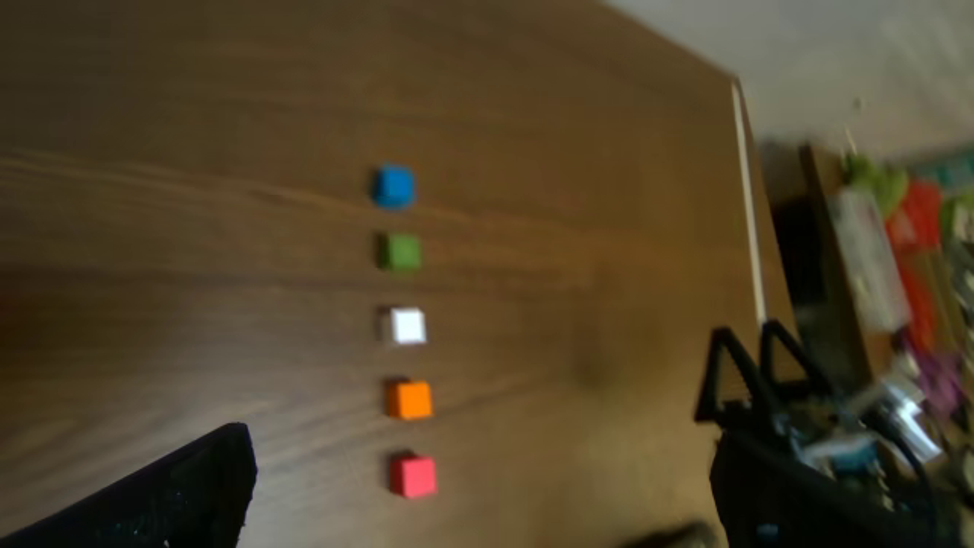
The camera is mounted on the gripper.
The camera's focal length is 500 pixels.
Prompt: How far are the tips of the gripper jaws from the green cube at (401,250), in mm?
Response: Close to 332 millimeters.

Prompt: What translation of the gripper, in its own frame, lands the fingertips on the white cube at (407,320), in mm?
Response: In the gripper's frame, the offset from the fingertips to the white cube at (407,320) is 75 millimeters to the left, 142 millimeters down and 273 millimeters forward.

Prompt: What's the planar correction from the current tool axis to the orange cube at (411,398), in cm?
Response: Move 6.7 centimeters to the left and 19.2 centimeters down.

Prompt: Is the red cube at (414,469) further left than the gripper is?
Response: yes

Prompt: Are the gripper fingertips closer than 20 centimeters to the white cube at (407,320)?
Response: no

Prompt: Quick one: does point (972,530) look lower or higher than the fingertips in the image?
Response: Point (972,530) is lower in the image.

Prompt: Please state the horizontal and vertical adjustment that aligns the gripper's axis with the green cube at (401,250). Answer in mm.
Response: In the gripper's own frame, pointing the fingers straight at the green cube at (401,250) calls for a shift of 84 millimeters to the left and 94 millimeters down.

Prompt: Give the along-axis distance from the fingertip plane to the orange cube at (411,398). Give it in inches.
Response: Around 9.3 inches forward.

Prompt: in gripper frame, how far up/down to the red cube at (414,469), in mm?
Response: For the arm to point straight at the red cube at (414,469), its up/down shift in gripper coordinates is 232 millimeters down.

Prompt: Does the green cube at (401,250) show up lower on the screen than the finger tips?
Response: No.

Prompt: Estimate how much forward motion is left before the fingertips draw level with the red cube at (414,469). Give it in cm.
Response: Approximately 20.0 centimeters.

